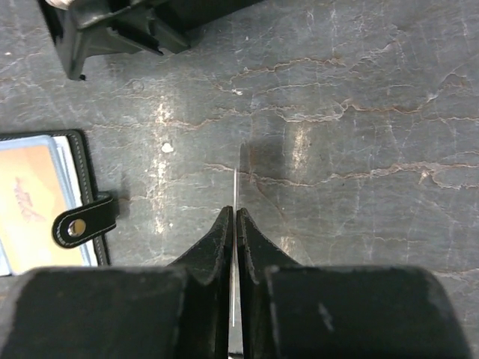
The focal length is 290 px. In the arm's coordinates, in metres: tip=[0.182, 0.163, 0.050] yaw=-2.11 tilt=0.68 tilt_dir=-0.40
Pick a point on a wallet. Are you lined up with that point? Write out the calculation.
Wallet: pixel (55, 220)
Going straight down, the gripper lands at: (241, 194)
Gap right in the image ≈ -0.094 m
Gap up in the image ≈ -0.003 m
Image right, in the arm's axes = (cos(yaw), sin(yaw)) = (cos(-2.11), sin(-2.11)) = (-0.513, -0.858)
Image up, in the arm's axes = (-sin(yaw), cos(yaw)) = (0.858, -0.513)
Move = gap right · image right + gap up · image up = -0.094 · (-0.513, -0.858) + (-0.003) · (0.858, -0.513) = (0.046, 0.082) m
New position = tip + move = (0.182, 0.163) + (0.046, 0.082) = (0.228, 0.245) m
Distance to move = √(0.046² + 0.082²) = 0.094 m
Lined up (within 0.02 m)? 0.094 ≥ 0.02, so no
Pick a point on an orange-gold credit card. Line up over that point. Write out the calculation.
Orange-gold credit card: pixel (32, 196)
Going straight down, the gripper lands at: (241, 194)
Gap right in the image ≈ -0.137 m
Gap up in the image ≈ -0.001 m
Image right, in the arm's axes = (cos(yaw), sin(yaw)) = (cos(-2.11), sin(-2.11)) = (-0.513, -0.858)
Image up, in the arm's axes = (-sin(yaw), cos(yaw)) = (0.858, -0.513)
Move = gap right · image right + gap up · image up = -0.137 · (-0.513, -0.858) + (-0.001) · (0.858, -0.513) = (0.069, 0.118) m
New position = tip + move = (0.182, 0.163) + (0.069, 0.118) = (0.251, 0.281) m
Distance to move = √(0.069² + 0.118²) = 0.137 m
Already lined up (within 0.02 m)? 0.137 ≥ 0.02, so no
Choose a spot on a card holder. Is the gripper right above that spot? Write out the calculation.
Card holder: pixel (80, 224)
Going straight down, the gripper lands at: (241, 194)
Gap right in the image ≈ -0.088 m
Gap up in the image ≈ -0.009 m
Image right, in the arm's axes = (cos(yaw), sin(yaw)) = (cos(-2.11), sin(-2.11)) = (-0.513, -0.858)
Image up, in the arm's axes = (-sin(yaw), cos(yaw)) = (0.858, -0.513)
Move = gap right · image right + gap up · image up = -0.088 · (-0.513, -0.858) + (-0.009) · (0.858, -0.513) = (0.037, 0.080) m
New position = tip + move = (0.182, 0.163) + (0.037, 0.080) = (0.219, 0.243) m
Distance to move = √(0.037² + 0.080²) = 0.088 m
Lined up (within 0.02 m)? 0.088 ≥ 0.02, so no
